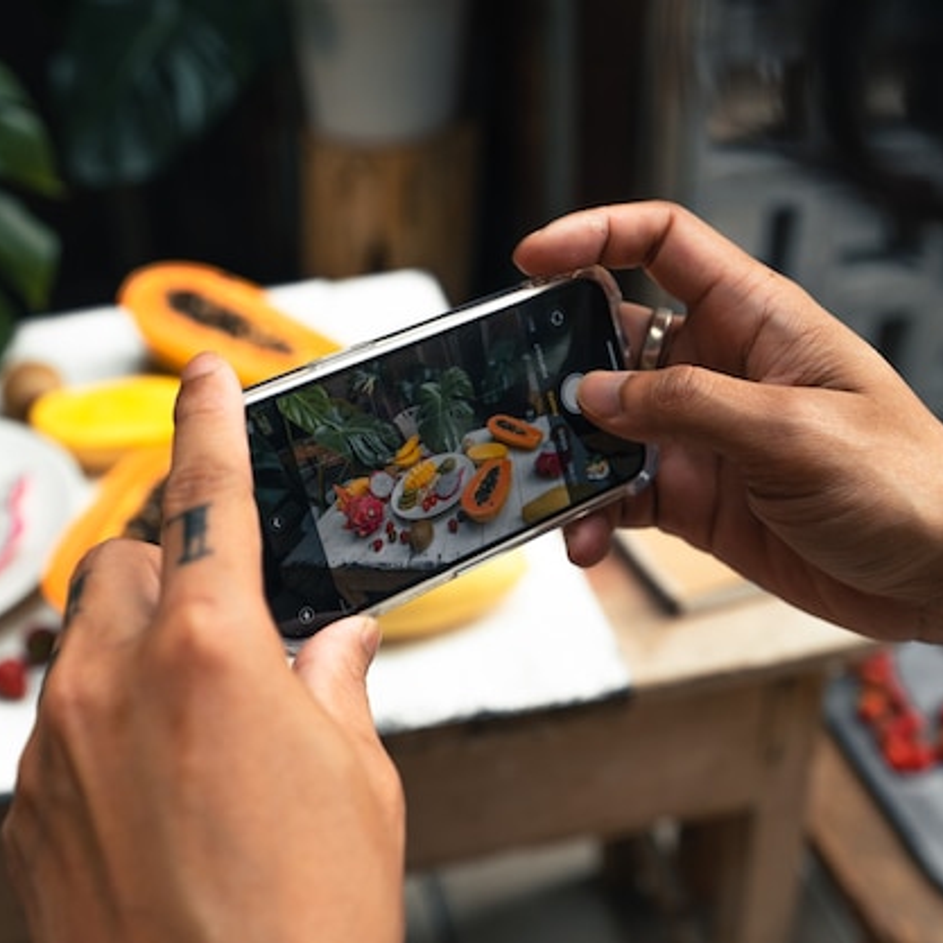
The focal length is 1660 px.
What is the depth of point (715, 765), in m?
0.92
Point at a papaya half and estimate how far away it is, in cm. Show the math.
Location: (215, 319)
Opposite edges: (120, 288), (322, 356)
Span in the image = √((322 - 120)² + (356 - 288)²) = 213 px
Actual span ≈ 13.6 cm
Depth = focal length · actual span / span in the image = 1660 · 13.6 / 213 = 106.0 cm
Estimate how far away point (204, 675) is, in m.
0.57
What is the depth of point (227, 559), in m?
0.59
